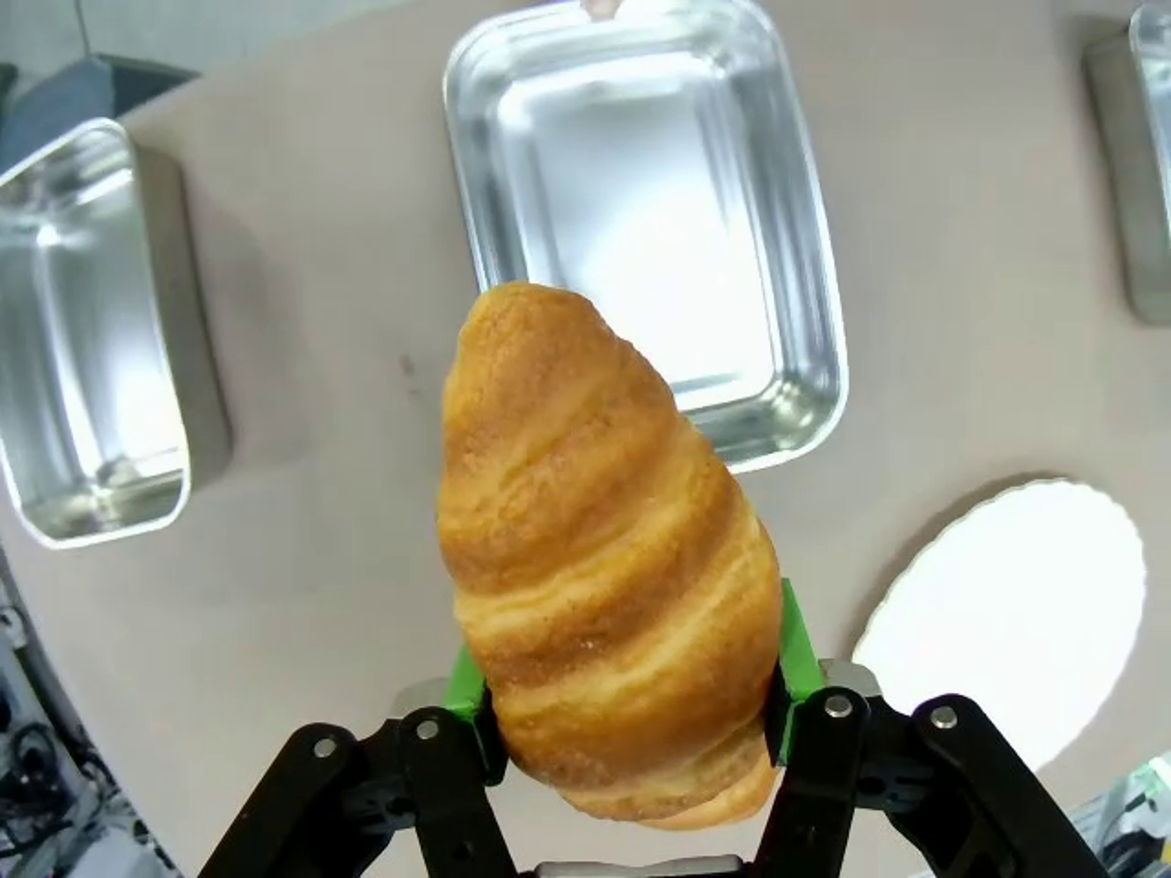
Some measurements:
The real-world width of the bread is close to 0.05 metres.
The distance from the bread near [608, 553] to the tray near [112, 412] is 0.33 metres.
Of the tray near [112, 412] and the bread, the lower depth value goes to the bread.
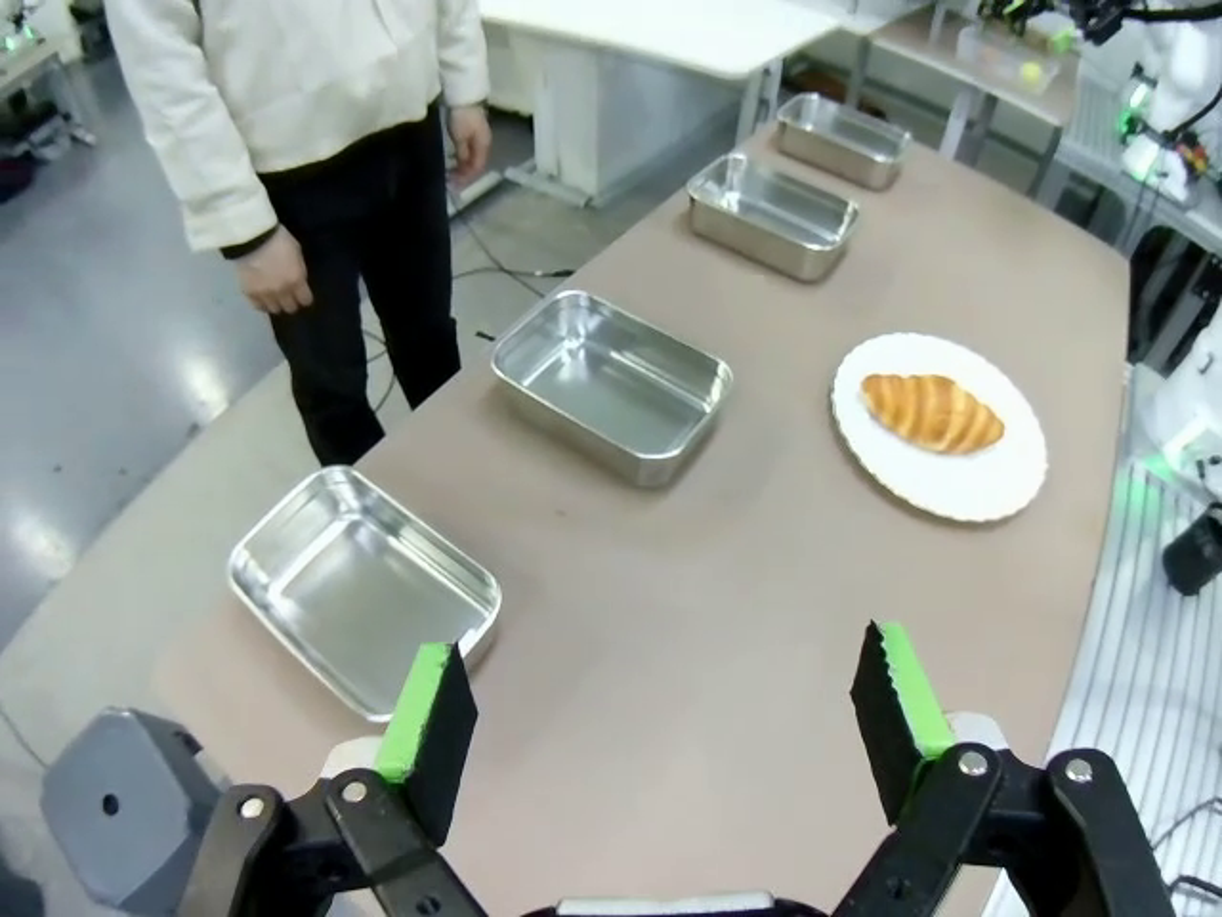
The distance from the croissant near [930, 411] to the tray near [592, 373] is 0.31 metres.
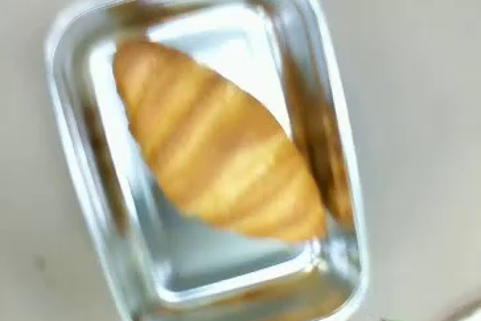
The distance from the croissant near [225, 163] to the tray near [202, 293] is 0.10 metres.
